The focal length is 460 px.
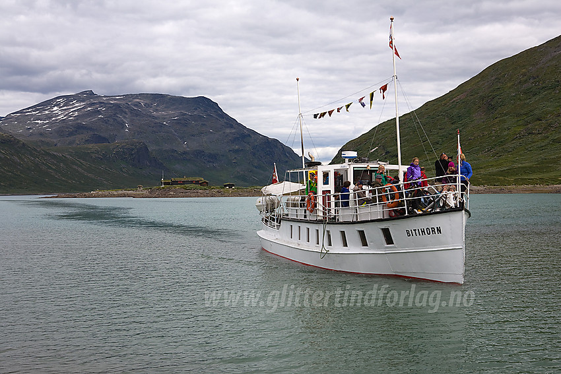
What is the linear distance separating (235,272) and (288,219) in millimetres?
5448

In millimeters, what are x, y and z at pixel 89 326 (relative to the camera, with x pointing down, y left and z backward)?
(5829, 7960, -19172)

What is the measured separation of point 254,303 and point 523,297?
41.3 ft

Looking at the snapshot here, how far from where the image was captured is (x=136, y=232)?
58.5m

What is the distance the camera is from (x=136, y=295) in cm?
2441

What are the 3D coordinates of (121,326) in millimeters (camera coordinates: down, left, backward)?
(5815, 6597, -19125)

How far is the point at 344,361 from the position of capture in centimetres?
1522

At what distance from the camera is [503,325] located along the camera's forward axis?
17.8 m

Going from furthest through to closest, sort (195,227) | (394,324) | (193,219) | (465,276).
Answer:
(193,219)
(195,227)
(465,276)
(394,324)

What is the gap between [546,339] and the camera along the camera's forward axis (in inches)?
637

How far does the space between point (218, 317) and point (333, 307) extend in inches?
206

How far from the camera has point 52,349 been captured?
54.7 feet

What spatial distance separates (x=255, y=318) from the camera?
19.9 meters

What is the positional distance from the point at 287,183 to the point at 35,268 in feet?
63.0

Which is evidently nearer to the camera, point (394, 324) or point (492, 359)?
point (492, 359)

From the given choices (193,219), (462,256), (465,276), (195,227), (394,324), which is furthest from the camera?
(193,219)

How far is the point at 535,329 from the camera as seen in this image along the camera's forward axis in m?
17.2

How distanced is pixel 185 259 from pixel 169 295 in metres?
12.0

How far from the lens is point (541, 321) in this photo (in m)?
18.0

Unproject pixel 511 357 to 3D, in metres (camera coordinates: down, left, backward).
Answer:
(5.51, -7.46, -14.89)

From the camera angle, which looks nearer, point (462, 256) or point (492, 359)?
point (492, 359)

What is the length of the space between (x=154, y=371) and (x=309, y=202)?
55.2 ft
